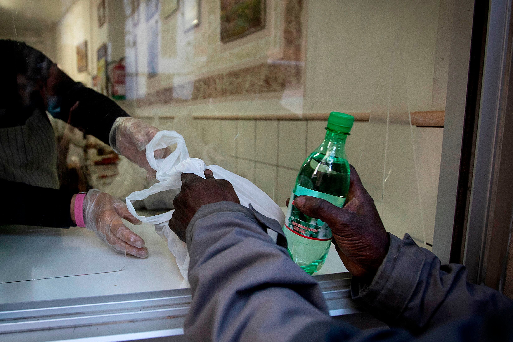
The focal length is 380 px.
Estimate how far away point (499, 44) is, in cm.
56.4
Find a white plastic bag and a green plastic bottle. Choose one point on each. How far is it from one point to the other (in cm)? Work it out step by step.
White plastic bag: at (174, 181), depth ≈ 62.6 cm
Green plastic bottle: at (320, 185), depth ≈ 61.3 cm
Offset in the image plane ≈ 23.6 cm
Depth offset = 62.6 - 61.3 = 1.3 cm
Total distance = √(offset in the image plane² + depth offset²) = √(23.6² + 1.3²) = 23.6 cm
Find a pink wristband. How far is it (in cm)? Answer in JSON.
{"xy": [79, 209], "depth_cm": 74.5}
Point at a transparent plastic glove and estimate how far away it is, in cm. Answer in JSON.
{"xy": [112, 223], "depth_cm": 68.6}
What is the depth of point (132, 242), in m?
0.668
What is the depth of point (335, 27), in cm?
105.2
